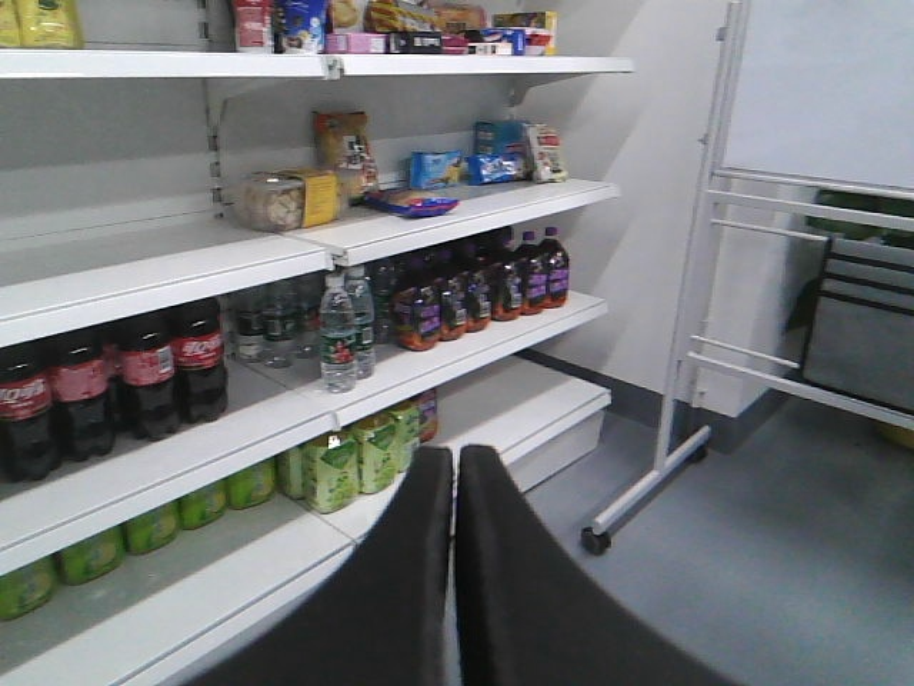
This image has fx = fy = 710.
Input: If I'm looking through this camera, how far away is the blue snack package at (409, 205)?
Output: 133.2 cm
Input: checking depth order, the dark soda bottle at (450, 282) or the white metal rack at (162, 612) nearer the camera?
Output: the white metal rack
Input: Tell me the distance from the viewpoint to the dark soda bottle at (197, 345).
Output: 113.5 cm
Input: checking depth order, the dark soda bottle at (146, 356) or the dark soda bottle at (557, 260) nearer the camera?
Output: the dark soda bottle at (146, 356)
